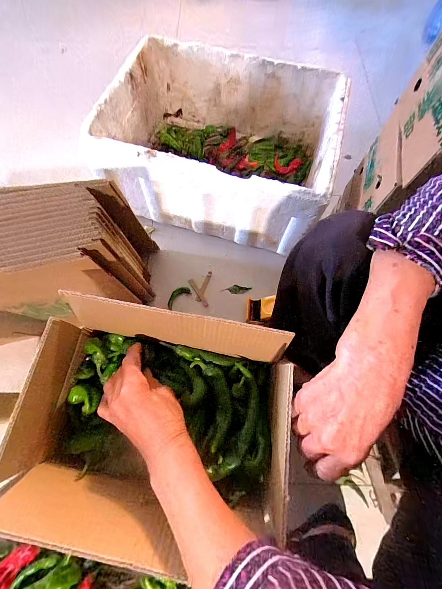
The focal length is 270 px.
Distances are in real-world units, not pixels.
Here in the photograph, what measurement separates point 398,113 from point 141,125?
24.19 inches

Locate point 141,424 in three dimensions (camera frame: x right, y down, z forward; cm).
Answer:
(-8.5, 13.8, 28.3)

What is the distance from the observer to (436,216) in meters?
0.26

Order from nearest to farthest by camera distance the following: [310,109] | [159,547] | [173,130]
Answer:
[159,547]
[310,109]
[173,130]

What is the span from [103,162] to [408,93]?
58.7cm

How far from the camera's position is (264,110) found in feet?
2.26

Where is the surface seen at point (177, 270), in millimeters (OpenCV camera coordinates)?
(-118, -64, 718)

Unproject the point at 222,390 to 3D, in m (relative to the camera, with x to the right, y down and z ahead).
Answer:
(0.003, 0.131, 0.367)

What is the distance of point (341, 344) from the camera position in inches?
10.22

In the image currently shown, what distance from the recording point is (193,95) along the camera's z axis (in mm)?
715

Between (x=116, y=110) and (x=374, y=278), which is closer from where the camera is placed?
(x=374, y=278)

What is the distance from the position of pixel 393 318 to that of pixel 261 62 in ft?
1.96

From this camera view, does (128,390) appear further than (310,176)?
No

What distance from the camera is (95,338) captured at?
39.3 cm

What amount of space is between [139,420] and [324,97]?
817mm

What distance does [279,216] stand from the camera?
0.61 meters

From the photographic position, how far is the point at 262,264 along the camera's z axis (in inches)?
28.78

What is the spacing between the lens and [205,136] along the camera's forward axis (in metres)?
0.78

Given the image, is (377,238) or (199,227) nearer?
(377,238)

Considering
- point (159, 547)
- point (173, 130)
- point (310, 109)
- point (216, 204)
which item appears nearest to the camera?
point (159, 547)

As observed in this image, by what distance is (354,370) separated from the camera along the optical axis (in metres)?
0.24

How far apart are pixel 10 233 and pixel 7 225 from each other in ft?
0.05

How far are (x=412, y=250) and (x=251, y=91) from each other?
585 millimetres
